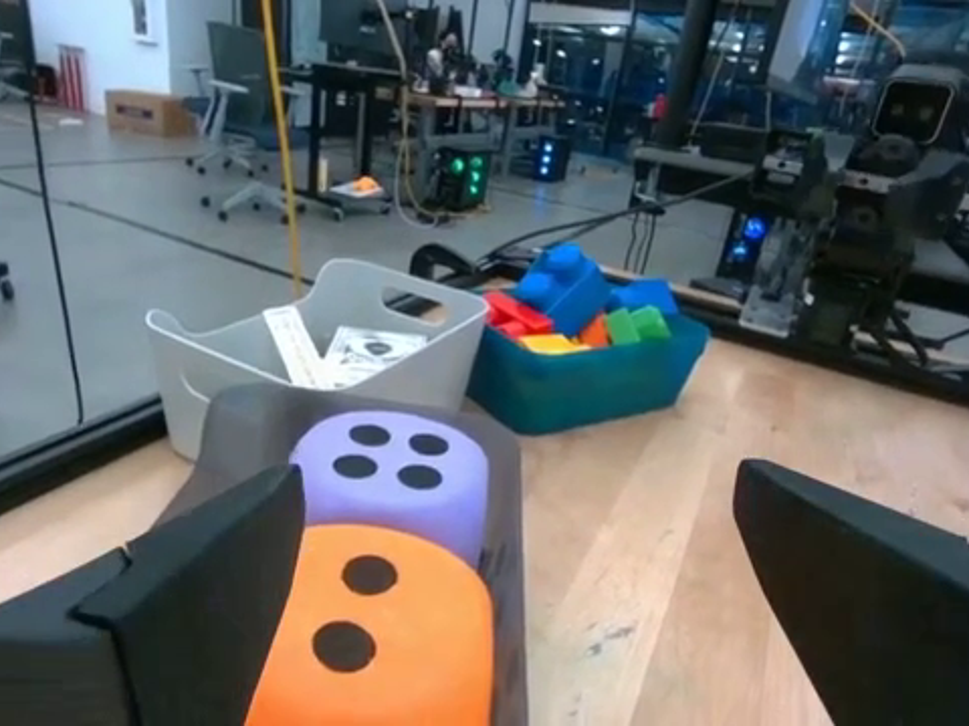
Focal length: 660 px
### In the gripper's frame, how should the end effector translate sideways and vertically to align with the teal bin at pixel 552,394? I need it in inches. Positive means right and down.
[+2.1, +4.4]

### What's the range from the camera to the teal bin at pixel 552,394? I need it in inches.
17.5

